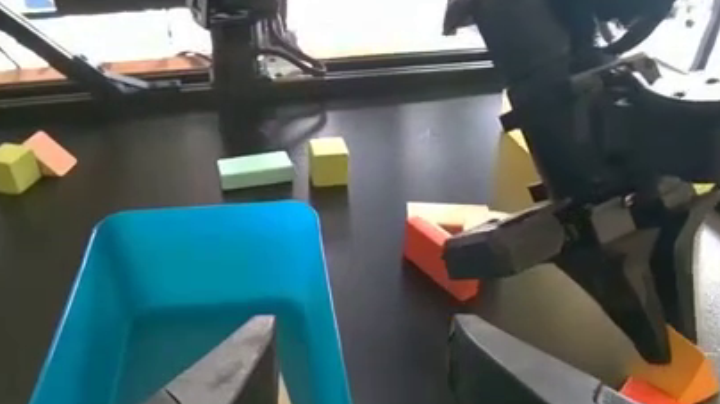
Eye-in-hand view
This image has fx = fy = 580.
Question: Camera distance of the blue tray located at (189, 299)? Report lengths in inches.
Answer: Looks like 14.1 in.

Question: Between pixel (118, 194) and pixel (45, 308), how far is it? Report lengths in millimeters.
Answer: Best guess: 140 mm.

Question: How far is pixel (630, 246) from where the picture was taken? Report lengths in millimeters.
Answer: 288 mm.

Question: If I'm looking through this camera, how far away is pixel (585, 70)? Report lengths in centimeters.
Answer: That's 26.9 cm.

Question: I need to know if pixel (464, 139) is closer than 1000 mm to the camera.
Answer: yes

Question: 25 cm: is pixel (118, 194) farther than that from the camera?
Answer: yes

